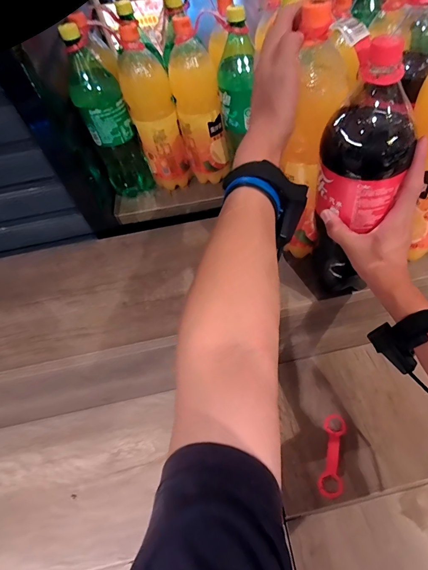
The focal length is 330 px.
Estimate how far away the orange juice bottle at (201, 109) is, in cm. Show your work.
Edge pixels: (183, 16), (209, 182)
Actual size ≈ 32.7 cm
Size in the image = √((209 − 183)² + (182 − 16)²) = 168 px
Depth = focal length × actual size / size in the image = 330 × 32.7 / 168 = 64.2 cm
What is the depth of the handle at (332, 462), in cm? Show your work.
Edge pixels: (334, 414), (329, 499)
Actual size ≈ 15.2 cm
Size in the image = √((334 − 329)² + (499 − 414)²) = 85 px
Depth = focal length × actual size / size in the image = 330 × 15.2 / 85 = 59.0 cm
